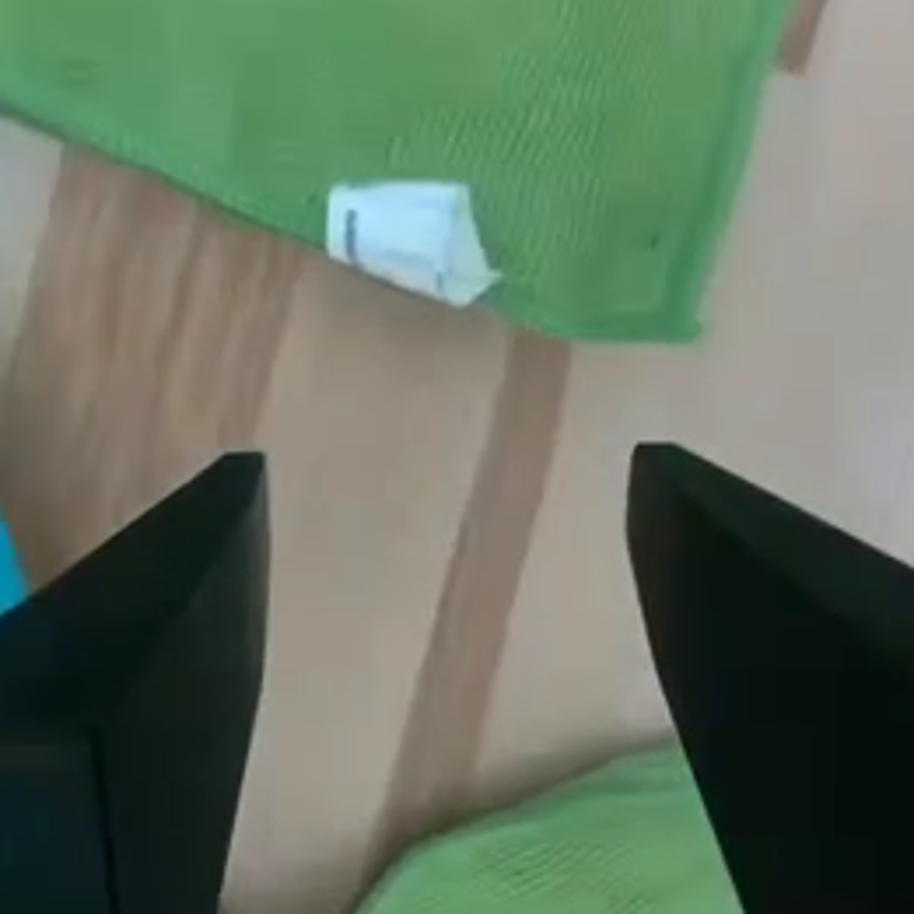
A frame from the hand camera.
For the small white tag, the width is 18 mm.
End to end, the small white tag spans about 26 mm.
